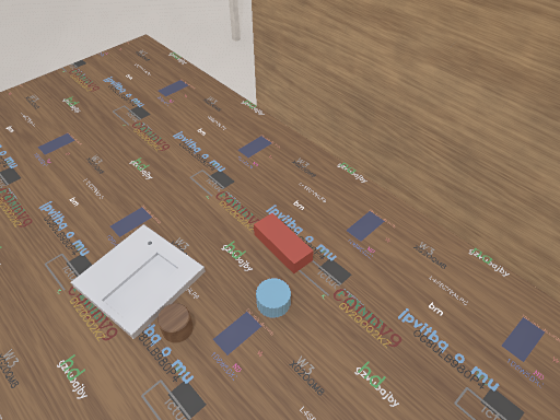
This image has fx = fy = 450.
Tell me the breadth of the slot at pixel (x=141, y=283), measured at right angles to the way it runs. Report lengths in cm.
~3.0 cm
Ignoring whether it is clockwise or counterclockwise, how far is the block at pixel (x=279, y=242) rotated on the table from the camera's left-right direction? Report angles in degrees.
~50°
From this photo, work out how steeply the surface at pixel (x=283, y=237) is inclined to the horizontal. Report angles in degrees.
~0°
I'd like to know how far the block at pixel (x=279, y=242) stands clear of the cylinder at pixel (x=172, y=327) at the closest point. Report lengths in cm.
~10.3 cm
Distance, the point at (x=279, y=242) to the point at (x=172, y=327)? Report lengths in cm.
~13.0 cm
